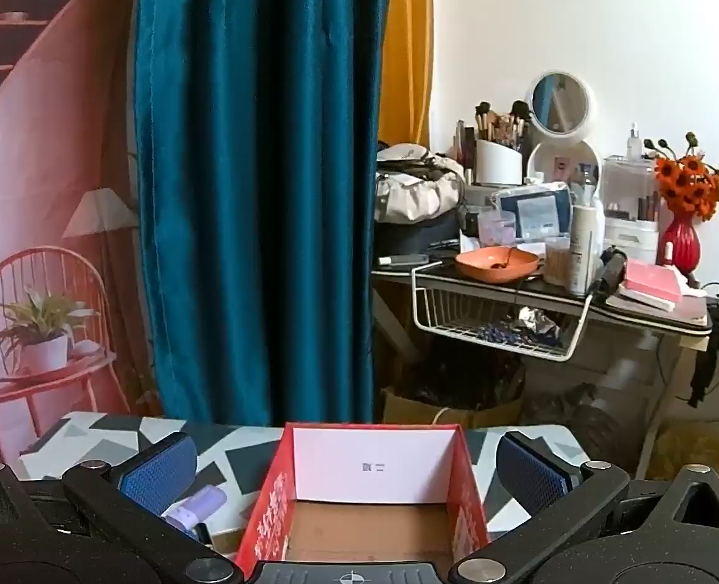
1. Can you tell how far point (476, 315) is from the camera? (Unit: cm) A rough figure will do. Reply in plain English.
Measured from the camera, point (476, 315) is 91 centimetres away.
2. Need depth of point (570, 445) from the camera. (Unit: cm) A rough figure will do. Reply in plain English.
The z-distance from the camera to point (570, 445) is 74 centimetres.
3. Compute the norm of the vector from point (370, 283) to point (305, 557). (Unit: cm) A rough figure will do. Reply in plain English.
The real-world distance between point (370, 283) and point (305, 557) is approximately 58 centimetres.
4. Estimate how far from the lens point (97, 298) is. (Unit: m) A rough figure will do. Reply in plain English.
Seen from the camera, point (97, 298) lies at a depth of 1.13 metres.
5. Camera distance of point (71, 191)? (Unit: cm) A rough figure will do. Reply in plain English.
The camera sees point (71, 191) at a depth of 103 centimetres.
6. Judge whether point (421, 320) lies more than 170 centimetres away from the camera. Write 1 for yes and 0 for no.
0
